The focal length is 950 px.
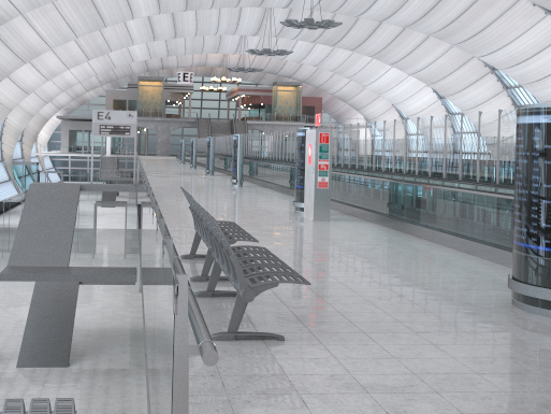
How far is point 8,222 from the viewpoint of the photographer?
52293mm

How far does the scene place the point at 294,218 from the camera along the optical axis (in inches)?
762

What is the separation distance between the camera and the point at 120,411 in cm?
2316

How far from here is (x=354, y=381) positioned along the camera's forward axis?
5.94 meters

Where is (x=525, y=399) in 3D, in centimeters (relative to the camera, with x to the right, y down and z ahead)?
(145, 111, 561)

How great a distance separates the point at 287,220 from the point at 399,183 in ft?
8.13

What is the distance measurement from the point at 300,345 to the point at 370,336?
2.28 feet

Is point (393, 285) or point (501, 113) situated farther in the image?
point (501, 113)

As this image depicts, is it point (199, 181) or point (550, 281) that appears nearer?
point (550, 281)

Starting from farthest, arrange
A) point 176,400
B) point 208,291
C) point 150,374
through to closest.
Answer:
1. point 208,291
2. point 150,374
3. point 176,400

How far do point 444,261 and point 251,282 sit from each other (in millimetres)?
5708

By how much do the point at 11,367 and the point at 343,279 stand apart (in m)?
19.0

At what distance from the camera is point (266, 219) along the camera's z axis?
18.9 m

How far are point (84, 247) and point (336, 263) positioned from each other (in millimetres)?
42651

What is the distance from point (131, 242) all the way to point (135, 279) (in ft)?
91.6

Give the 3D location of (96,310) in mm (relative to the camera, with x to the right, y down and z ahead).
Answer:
(-6882, 3938, 36845)

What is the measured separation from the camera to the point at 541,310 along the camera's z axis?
851 cm

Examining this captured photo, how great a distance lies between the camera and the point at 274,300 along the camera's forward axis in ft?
29.3

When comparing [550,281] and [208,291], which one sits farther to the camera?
[208,291]

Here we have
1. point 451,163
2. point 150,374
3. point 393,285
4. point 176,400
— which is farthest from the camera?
point 451,163

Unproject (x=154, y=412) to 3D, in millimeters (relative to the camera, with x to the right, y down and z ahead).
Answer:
(-531, 894, 4226)

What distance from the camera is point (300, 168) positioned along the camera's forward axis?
20664 millimetres

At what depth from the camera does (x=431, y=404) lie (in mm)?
5437
